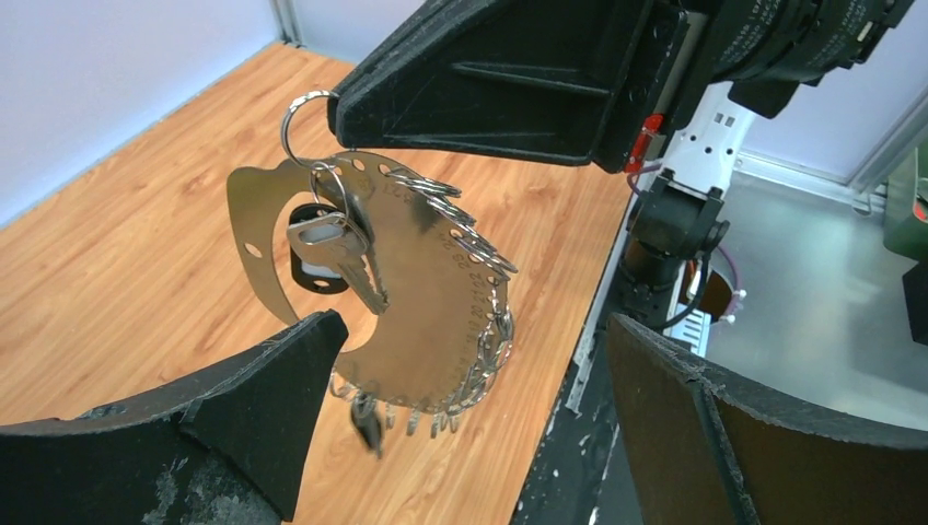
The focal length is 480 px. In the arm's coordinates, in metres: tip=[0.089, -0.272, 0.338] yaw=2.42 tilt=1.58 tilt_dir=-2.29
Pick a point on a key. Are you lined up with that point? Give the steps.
Key: pixel (326, 240)
Where the gripper would land if lowered straight down: (468, 322)
Gap right in the picture ≈ -0.044 m
Gap up in the picture ≈ 0.018 m
Picture right, in the arm's axes = (cos(yaw), sin(yaw)) = (cos(2.42), sin(2.42)) = (-0.751, 0.661)
Picture up, in the arm's axes = (-sin(yaw), cos(yaw)) = (-0.661, -0.751)
Move = gap right × picture right + gap up × picture up = -0.044 × (-0.751, 0.661) + 0.018 × (-0.661, -0.751) = (0.021, -0.043) m
New position = tip + move = (0.089, -0.272) + (0.021, -0.043) = (0.110, -0.315) m
Distance to move = √(0.021² + (-0.043)²) = 0.048 m
Lined up (within 0.02 m)? 0.048 ≥ 0.02, so no
